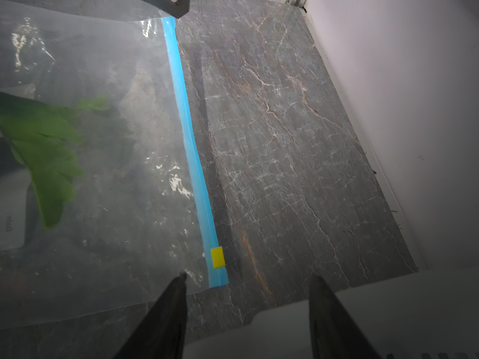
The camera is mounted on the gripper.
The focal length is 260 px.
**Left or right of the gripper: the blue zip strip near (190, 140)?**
left

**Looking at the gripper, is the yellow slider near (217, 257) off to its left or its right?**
left

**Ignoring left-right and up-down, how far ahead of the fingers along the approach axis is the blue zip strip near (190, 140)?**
around 0.184 meters

